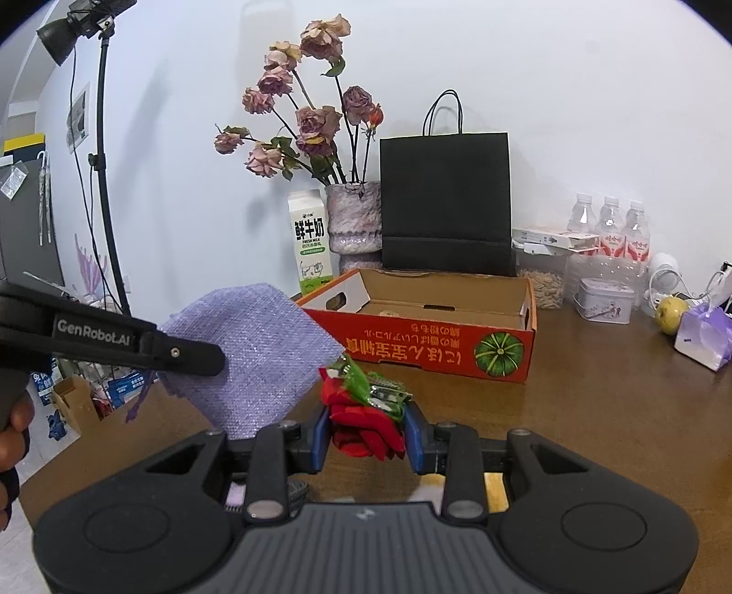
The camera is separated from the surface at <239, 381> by 19 cm.
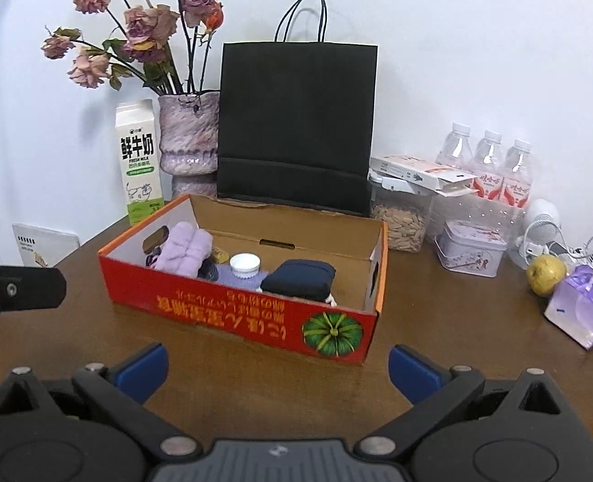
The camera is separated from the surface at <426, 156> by 58 cm.
